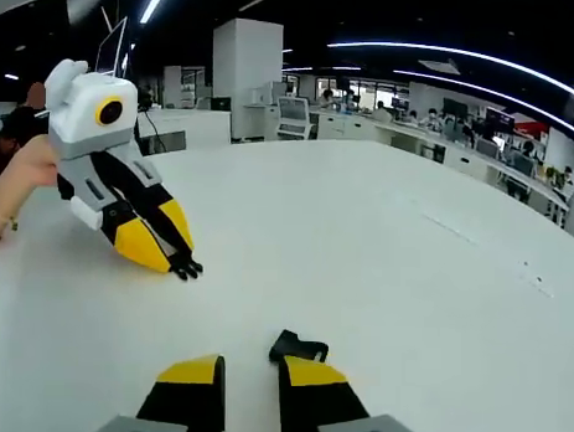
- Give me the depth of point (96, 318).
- 13.5 centimeters
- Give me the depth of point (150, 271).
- 18.9 centimeters
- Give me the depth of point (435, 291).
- 19.2 centimeters
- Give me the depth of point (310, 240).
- 25.0 centimeters
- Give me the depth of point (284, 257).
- 22.1 centimeters
